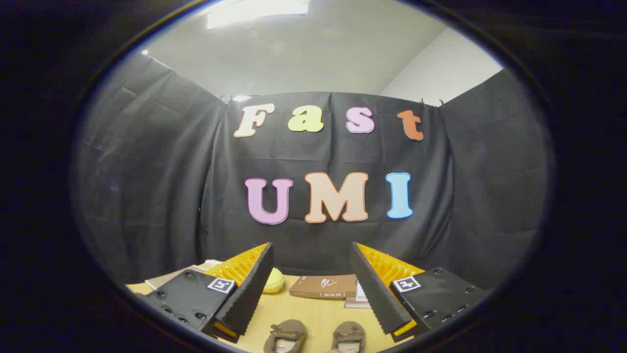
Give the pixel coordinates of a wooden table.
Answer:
[304, 314]

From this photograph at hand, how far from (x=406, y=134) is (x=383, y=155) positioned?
279 mm

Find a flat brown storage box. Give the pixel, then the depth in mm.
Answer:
[324, 287], 505 mm

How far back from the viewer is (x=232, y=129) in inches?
41.77

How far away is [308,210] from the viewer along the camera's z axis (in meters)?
0.883

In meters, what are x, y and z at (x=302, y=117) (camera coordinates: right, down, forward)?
(-0.102, -0.519, 1.027)

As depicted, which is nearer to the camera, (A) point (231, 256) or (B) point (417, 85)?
(A) point (231, 256)

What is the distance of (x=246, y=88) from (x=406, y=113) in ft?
4.897

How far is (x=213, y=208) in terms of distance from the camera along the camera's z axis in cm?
88.0

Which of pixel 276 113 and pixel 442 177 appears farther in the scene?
pixel 276 113

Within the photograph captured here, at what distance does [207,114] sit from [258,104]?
431mm

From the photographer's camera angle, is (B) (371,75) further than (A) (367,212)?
Yes

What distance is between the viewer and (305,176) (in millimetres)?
927

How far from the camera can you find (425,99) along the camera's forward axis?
3.251ft

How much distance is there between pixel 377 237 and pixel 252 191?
0.805 m

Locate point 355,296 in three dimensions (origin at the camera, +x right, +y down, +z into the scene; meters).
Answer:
(0.137, 0.464, 0.418)

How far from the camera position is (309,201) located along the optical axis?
0.891 metres

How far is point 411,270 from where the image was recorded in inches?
3.11

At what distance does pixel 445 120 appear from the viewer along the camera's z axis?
864mm
